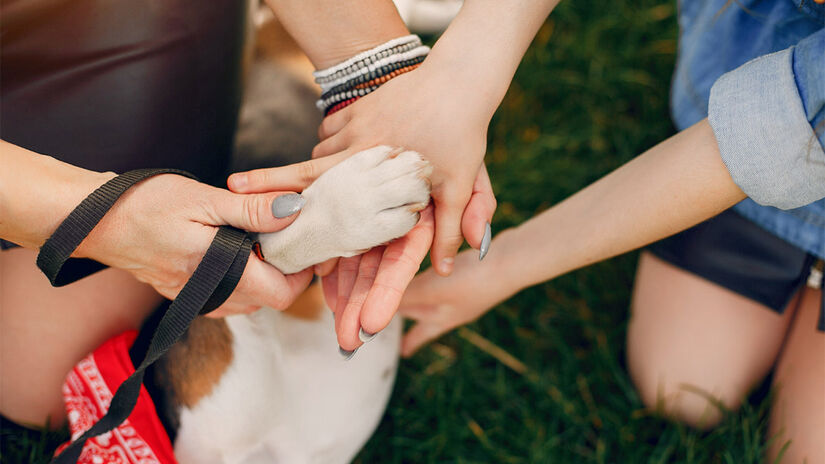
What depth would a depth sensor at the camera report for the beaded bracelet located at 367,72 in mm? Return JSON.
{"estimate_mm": 529}

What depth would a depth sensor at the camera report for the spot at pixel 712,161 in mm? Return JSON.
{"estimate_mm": 486}

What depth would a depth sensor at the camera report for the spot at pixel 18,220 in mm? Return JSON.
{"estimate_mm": 451}

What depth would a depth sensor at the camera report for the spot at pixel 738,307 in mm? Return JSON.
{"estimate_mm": 612}

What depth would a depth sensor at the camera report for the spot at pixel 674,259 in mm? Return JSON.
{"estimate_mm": 620}

